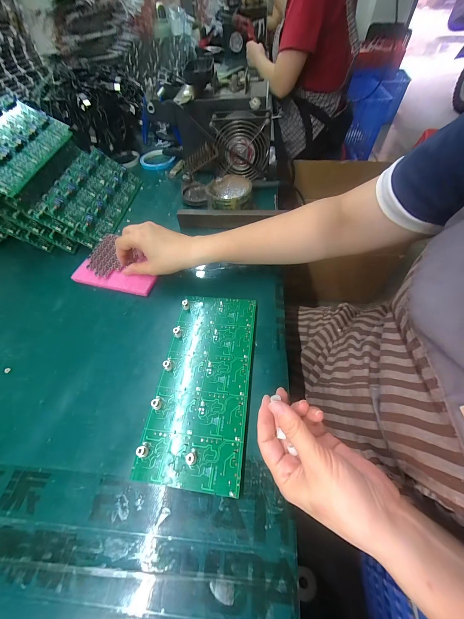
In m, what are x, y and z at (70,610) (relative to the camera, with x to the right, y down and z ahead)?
(-0.129, 0.240, 0.189)

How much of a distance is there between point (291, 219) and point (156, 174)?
0.416m

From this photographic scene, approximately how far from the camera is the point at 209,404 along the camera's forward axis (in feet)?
0.876

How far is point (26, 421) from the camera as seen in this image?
10.73 inches

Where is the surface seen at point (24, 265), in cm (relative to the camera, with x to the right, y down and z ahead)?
(-37.0, -7.8, 42.2)

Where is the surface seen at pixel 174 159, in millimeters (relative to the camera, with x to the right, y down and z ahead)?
(-143, -373, 590)

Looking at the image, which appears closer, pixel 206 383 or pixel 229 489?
pixel 229 489

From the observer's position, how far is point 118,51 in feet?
3.128

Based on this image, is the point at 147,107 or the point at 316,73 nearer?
the point at 147,107

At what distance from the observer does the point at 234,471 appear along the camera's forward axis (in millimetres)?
229

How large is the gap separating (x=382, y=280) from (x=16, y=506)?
1.296 m

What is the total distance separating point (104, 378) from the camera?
0.981 feet

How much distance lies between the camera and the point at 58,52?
3.310 feet

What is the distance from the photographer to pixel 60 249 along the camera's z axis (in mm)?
431

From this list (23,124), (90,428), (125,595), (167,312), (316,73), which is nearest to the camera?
(125,595)

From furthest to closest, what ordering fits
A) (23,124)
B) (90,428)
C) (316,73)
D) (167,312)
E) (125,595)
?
(316,73), (23,124), (167,312), (90,428), (125,595)

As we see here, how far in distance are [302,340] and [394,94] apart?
234.3 cm

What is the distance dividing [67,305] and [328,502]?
1.339 feet

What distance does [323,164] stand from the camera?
0.950m

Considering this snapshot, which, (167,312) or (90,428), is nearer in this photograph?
(90,428)

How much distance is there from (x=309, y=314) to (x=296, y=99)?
831 mm

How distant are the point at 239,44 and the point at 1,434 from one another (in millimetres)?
1341

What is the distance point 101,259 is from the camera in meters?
0.398
